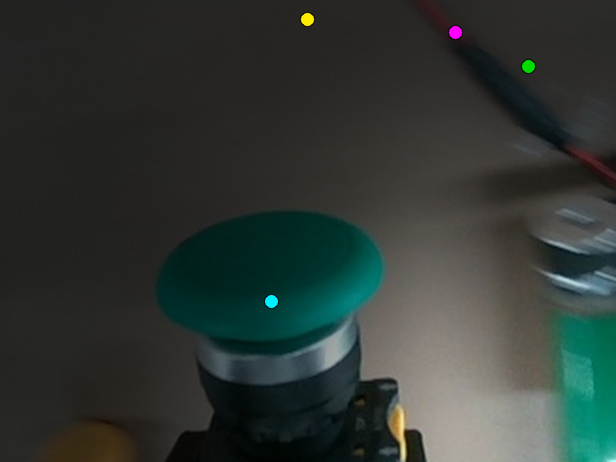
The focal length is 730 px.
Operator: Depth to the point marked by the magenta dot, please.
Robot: About 24.5 cm
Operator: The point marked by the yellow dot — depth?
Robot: About 24.7 cm
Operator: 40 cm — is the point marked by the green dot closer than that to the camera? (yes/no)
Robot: Yes
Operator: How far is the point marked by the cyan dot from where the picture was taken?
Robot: About 11.7 cm
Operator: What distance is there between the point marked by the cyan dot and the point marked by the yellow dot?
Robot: About 15.5 cm
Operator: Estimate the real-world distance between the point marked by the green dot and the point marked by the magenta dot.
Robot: About 3.0 cm
